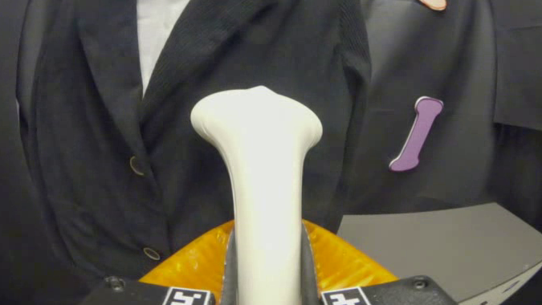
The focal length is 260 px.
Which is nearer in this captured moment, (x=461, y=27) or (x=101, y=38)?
(x=101, y=38)

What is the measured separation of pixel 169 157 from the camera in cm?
23.0

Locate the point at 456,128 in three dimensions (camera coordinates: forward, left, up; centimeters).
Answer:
(75.8, -65.2, 7.6)

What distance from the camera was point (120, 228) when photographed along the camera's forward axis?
244 mm

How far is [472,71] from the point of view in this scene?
2.217 ft

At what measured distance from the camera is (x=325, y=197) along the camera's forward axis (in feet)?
0.814

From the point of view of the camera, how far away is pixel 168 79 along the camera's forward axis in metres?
0.202

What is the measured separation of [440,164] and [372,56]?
0.516m

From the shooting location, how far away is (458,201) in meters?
0.795

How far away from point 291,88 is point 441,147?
0.818m

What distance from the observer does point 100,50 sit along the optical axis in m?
0.196

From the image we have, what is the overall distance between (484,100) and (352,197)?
613mm

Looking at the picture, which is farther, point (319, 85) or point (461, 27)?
point (461, 27)

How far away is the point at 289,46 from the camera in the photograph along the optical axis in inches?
8.72

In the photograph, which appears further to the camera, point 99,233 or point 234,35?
point 99,233

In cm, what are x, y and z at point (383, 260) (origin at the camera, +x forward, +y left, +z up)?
(36.6, -17.8, -20.5)

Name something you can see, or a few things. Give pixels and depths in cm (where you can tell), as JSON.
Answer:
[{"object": "jacket", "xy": [175, 117], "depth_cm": 22.1}, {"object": "garment steamer", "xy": [259, 204]}]

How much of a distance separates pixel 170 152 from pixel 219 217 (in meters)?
0.085
